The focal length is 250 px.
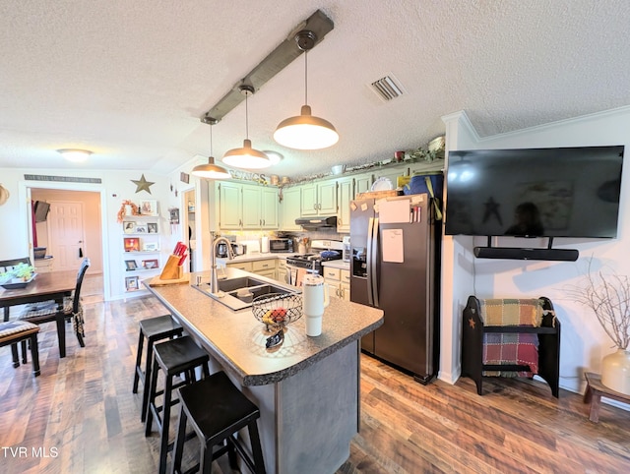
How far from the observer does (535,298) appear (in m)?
2.33

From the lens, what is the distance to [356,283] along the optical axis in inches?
110

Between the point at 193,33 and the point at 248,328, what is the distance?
1.63m

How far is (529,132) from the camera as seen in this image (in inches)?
91.2

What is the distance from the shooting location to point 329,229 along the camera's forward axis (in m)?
4.29

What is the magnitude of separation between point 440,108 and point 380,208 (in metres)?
0.96

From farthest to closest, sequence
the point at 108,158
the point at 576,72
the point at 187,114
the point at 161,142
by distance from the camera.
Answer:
the point at 108,158 > the point at 161,142 > the point at 187,114 > the point at 576,72

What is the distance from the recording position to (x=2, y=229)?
387 centimetres

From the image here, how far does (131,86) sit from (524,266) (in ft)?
11.9

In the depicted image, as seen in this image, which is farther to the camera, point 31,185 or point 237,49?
point 31,185

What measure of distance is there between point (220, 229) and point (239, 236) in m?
0.62

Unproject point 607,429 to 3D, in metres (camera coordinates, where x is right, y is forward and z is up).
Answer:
(2.05, 1.78, -1.35)

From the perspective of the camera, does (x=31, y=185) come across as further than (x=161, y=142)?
Yes

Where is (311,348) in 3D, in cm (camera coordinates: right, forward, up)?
(-1, 108, -48)

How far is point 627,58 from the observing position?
142 cm

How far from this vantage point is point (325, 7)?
4.10 feet

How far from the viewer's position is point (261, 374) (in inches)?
35.1

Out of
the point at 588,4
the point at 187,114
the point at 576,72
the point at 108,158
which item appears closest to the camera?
the point at 588,4

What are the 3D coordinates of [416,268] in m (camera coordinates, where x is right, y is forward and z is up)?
(0.92, 2.29, -0.29)

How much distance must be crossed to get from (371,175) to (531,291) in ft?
6.83

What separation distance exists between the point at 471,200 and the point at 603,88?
1026 millimetres

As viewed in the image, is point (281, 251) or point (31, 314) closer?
point (31, 314)

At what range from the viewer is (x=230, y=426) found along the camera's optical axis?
1.09 m
